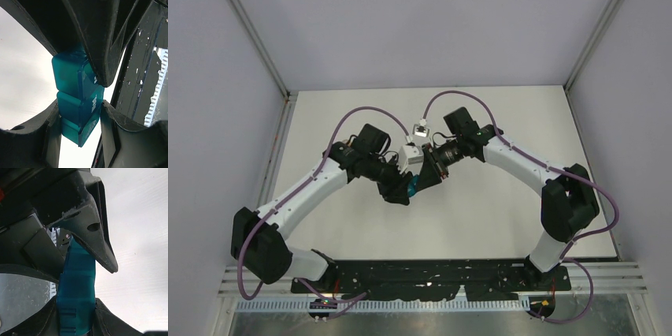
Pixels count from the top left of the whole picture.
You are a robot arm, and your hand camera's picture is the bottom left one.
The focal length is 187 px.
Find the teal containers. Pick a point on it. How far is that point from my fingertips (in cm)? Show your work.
Where the fingertips would meet: at (76, 301), depth ≈ 14.9 cm
Teal containers: at (77, 286), depth ≈ 12.1 cm
Ahead = object depth - fingertip depth = 12.1 - 14.9 = -2.8 cm
Right of the fingertips ≈ 0.2 cm
Down from the fingertips ≈ -1.3 cm
Total distance = √(ahead² + right² + down²) = √((-2.8)² + 0.2² + (-1.3)²) = 3.1 cm
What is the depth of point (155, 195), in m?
0.315
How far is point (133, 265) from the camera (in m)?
0.326
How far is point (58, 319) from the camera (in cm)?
12.0
